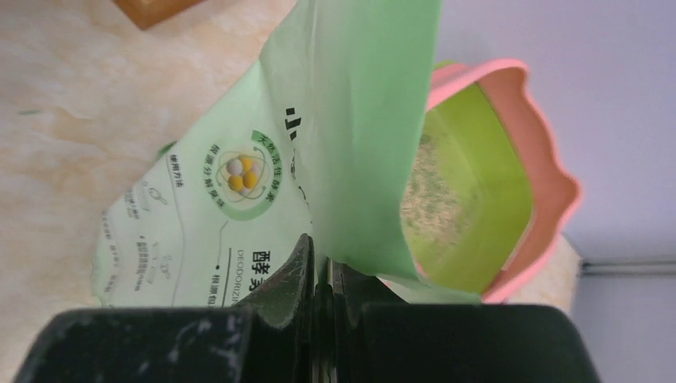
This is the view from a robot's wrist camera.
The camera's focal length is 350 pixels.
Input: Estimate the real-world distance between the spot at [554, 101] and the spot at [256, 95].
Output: Best guess: 55.8 centimeters.
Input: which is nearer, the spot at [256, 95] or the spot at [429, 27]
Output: The spot at [429, 27] is nearer.
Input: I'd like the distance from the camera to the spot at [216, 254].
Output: Depth: 17.7 centimeters.
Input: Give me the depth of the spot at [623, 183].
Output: Maybe 59.7 centimeters.
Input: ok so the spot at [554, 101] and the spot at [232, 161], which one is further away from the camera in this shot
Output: That's the spot at [554, 101].
